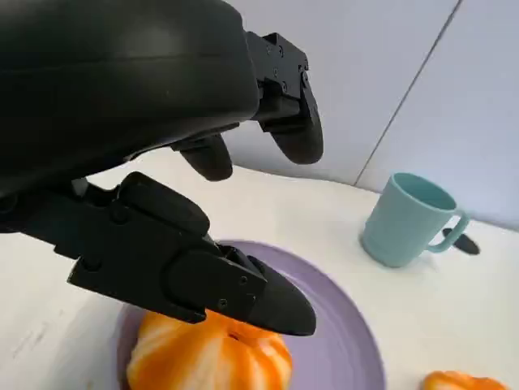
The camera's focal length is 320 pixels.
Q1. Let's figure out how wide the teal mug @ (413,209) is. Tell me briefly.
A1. For the teal mug @ (413,209), the width is 100 millimetres.

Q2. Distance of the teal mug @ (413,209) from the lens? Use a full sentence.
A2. From the viewpoint of this photo, the teal mug @ (413,209) is 338 millimetres away.

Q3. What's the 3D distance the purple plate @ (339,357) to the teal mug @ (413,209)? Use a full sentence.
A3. The vector from the purple plate @ (339,357) to the teal mug @ (413,209) has a length of 172 millimetres.

